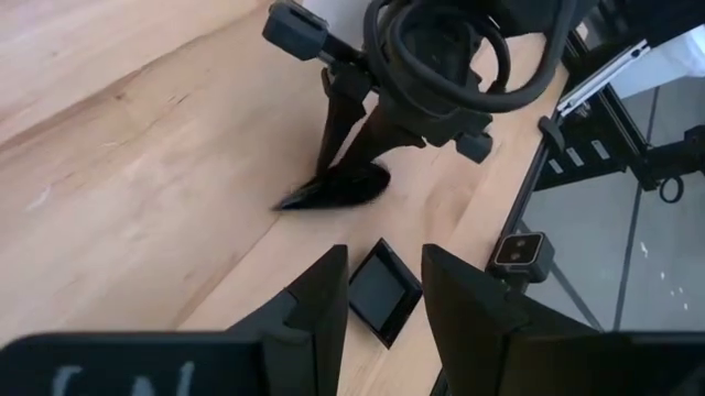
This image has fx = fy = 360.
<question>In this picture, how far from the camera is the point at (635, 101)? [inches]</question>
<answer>Maybe 128 in.</answer>
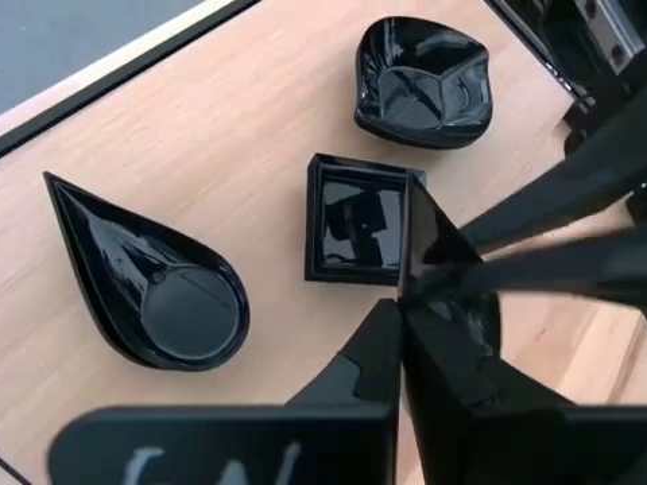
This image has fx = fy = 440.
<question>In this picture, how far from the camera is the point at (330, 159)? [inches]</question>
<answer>Maybe 9 in.</answer>
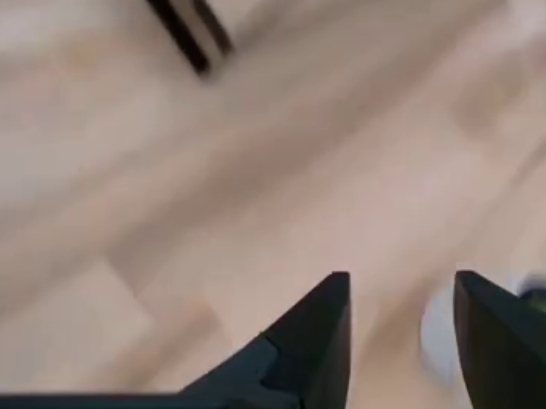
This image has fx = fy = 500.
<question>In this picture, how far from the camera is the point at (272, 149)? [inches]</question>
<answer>Maybe 12 in.</answer>
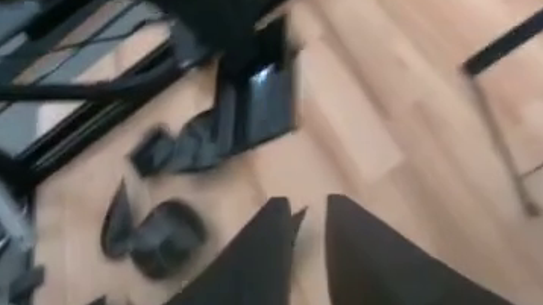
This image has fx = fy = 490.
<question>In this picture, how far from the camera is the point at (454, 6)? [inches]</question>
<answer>Maybe 20 in.</answer>
